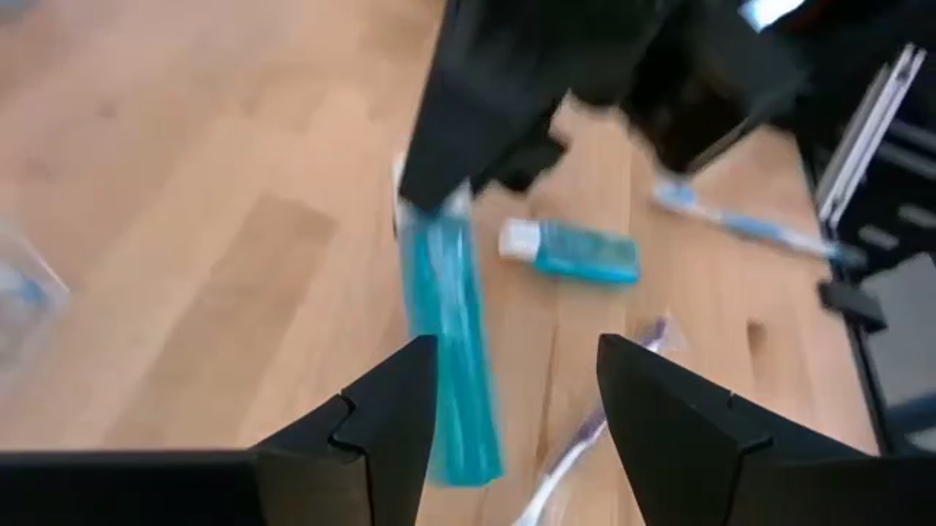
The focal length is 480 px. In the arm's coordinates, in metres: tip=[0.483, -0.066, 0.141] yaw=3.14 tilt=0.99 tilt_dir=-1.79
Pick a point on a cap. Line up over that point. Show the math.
Cap: pixel (521, 238)
Where the gripper would land: (403, 472)
Offset right in the image ≈ 0.055 m
Offset up in the image ≈ 0.129 m
Image right, in the arm's axes = (cos(yaw), sin(yaw)) = (cos(3.14), sin(3.14)) = (-1.000, 0.002)
Image up, in the arm's axes = (-sin(yaw), cos(yaw)) = (-0.002, -1.000)
Move = offset right * image right + offset up * image up = 0.055 * (-1.000, 0.002) + 0.129 * (-0.002, -1.000) = (-0.055, -0.129) m
New position = tip + move = (0.483, -0.066) + (-0.055, -0.129) = (0.428, -0.195) m
Length of the move = sqrt((-0.055)^2 + (-0.129)^2) = 0.140 m
Already lined up (within 0.02 m)? 0.140 >= 0.02, so no
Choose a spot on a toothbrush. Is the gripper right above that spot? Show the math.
Toothbrush: pixel (674, 196)
Where the gripper would land: (403, 472)
Offset right in the image ≈ 0.192 m
Offset up in the image ≈ 0.208 m
Image right, in the arm's axes = (cos(yaw), sin(yaw)) = (cos(3.14), sin(3.14)) = (-1.000, 0.002)
Image up, in the arm's axes = (-sin(yaw), cos(yaw)) = (-0.002, -1.000)
Move = offset right * image right + offset up * image up = 0.192 * (-1.000, 0.002) + 0.208 * (-0.002, -1.000) = (-0.192, -0.208) m
New position = tip + move = (0.483, -0.066) + (-0.192, -0.208) = (0.291, -0.274) m
Length of the move = sqrt((-0.192)^2 + (-0.208)^2) = 0.283 m
Lined up (within 0.02 m)? 0.283 >= 0.02, so no
